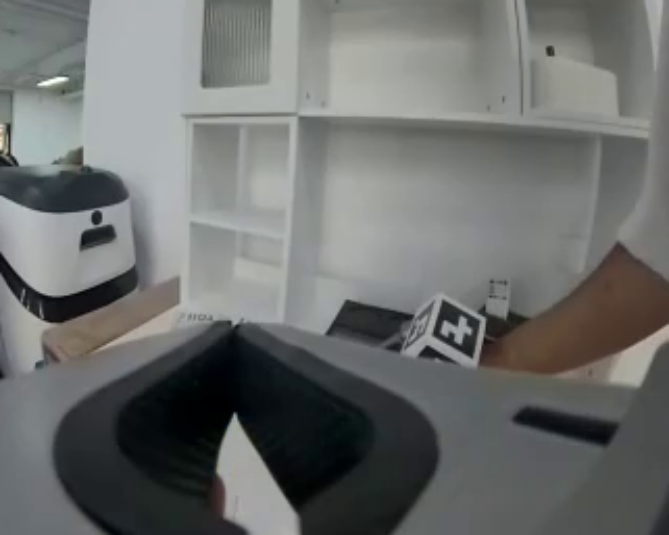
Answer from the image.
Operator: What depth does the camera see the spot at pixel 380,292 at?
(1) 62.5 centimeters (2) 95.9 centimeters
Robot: (2)
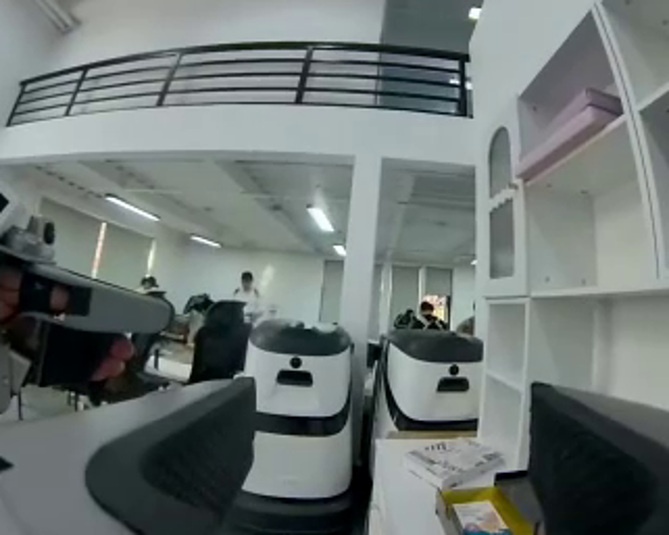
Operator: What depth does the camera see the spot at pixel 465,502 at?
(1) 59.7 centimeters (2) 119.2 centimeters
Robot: (1)
